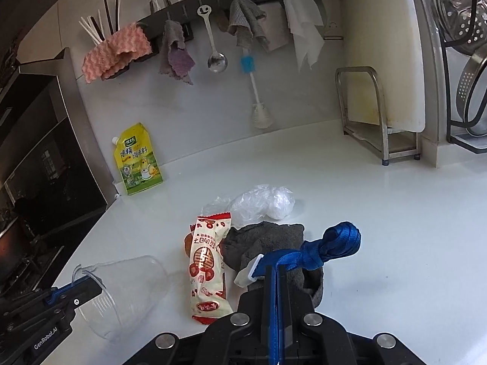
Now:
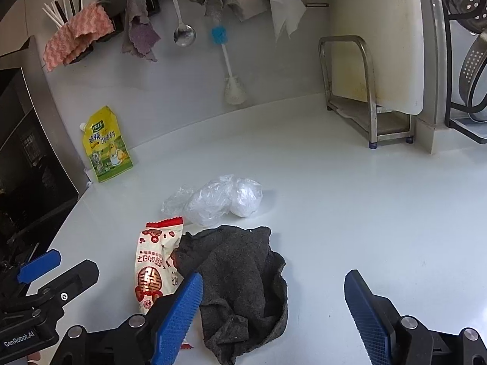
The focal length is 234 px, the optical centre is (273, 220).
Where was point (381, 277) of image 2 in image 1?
[397, 260]
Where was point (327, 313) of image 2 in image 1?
[354, 288]
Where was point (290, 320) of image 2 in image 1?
[325, 292]
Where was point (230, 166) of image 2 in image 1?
[261, 182]
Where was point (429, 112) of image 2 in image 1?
[432, 130]
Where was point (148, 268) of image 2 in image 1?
[203, 248]
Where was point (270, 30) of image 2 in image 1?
[292, 61]
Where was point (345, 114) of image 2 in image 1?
[360, 136]
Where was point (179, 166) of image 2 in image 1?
[211, 181]
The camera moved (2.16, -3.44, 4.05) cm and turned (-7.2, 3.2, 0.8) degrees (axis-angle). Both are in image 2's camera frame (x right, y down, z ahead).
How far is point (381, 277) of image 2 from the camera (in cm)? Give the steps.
In image 1: (397, 260)
Lens distortion: too large to triangulate
Depth by eye ≈ 17.1 cm
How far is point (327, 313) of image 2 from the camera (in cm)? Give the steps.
In image 1: (354, 288)
Lens distortion: too large to triangulate
Depth by eye ≈ 16.1 cm
